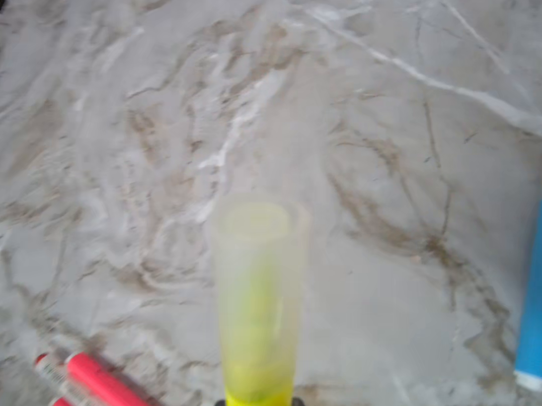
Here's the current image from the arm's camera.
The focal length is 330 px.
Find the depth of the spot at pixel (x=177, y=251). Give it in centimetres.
Roughly 27.6 cm.
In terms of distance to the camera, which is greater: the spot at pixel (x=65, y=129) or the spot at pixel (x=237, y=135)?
The spot at pixel (x=65, y=129).
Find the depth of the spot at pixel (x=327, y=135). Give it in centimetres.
Roughly 26.4 cm.
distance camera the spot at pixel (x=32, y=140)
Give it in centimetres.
Roughly 38.7 cm.
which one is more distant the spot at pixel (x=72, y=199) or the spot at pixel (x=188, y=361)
The spot at pixel (x=72, y=199).
